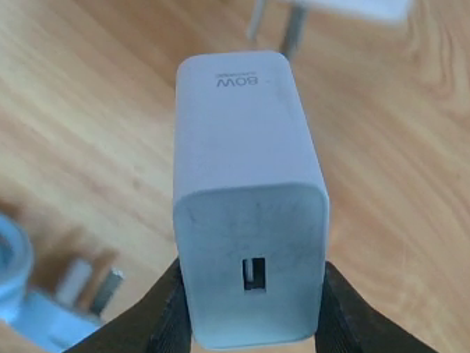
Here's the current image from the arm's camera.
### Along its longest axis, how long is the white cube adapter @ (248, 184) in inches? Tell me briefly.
From one end to the other, the white cube adapter @ (248, 184) is roughly 3.0 inches.

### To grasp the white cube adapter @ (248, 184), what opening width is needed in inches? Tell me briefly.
The white cube adapter @ (248, 184) measures 1.2 inches across.

